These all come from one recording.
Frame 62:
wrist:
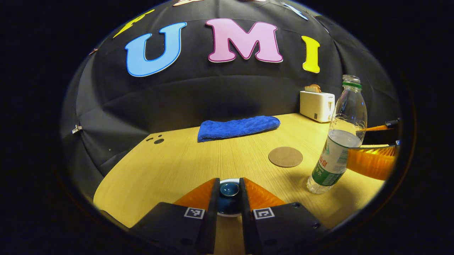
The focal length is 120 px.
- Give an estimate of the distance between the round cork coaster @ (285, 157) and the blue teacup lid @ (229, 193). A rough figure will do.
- About 21 centimetres.
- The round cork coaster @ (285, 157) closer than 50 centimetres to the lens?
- Yes.
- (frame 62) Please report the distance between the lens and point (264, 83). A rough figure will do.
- About 49 centimetres.
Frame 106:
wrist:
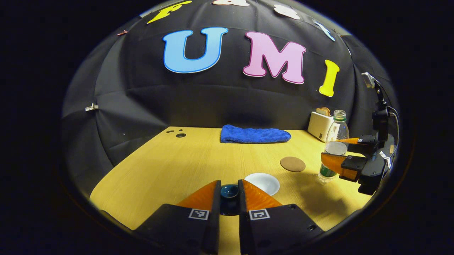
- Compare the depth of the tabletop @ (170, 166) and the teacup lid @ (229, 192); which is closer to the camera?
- The teacup lid.
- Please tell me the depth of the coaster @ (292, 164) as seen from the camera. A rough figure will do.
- About 32 centimetres.
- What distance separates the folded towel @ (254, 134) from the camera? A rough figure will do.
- About 57 centimetres.
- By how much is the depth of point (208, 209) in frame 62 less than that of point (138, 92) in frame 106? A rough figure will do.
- 41 centimetres.
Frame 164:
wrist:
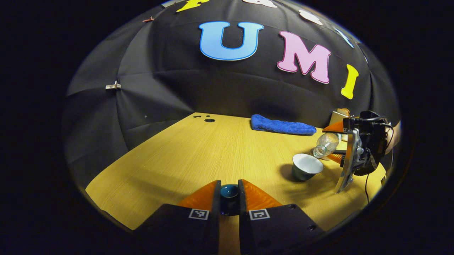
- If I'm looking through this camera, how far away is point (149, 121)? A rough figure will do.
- About 58 centimetres.
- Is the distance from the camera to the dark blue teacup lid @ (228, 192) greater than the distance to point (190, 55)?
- No.
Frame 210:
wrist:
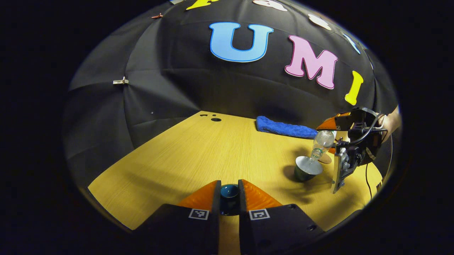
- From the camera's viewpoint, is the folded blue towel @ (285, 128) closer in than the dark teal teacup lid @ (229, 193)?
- No.
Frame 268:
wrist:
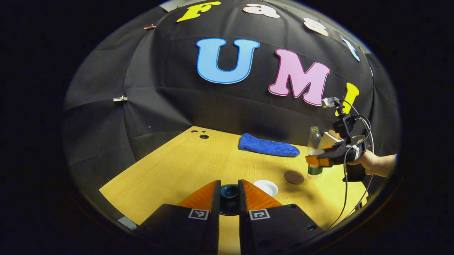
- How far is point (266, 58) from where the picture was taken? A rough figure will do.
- About 45 centimetres.
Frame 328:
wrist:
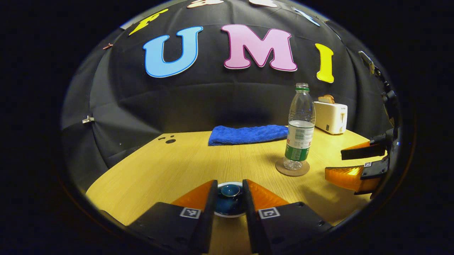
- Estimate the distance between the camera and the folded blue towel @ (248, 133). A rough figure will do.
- About 49 centimetres.
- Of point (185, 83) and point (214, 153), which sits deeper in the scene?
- Point (185, 83).
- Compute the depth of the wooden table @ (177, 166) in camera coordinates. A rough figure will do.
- About 29 centimetres.
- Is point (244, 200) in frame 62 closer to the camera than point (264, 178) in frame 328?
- Yes.
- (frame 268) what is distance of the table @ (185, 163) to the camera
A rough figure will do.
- About 40 centimetres.
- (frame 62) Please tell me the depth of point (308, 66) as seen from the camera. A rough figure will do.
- About 41 centimetres.
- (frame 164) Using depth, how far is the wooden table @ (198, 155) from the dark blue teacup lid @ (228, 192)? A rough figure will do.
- About 18 centimetres.
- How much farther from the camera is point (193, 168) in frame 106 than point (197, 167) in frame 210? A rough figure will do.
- 7 centimetres.
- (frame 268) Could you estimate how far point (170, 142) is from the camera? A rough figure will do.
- About 53 centimetres.
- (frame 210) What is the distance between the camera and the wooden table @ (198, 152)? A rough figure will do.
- About 29 centimetres.
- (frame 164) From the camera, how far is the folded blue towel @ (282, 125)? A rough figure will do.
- About 54 centimetres.
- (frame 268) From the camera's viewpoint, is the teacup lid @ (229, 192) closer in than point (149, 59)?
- Yes.
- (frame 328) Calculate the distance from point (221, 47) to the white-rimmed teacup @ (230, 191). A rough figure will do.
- About 57 centimetres.
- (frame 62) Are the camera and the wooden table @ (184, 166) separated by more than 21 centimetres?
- Yes.
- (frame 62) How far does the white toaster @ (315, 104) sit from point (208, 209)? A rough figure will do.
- About 59 centimetres.
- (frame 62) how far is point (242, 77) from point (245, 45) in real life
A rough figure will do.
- About 18 centimetres.
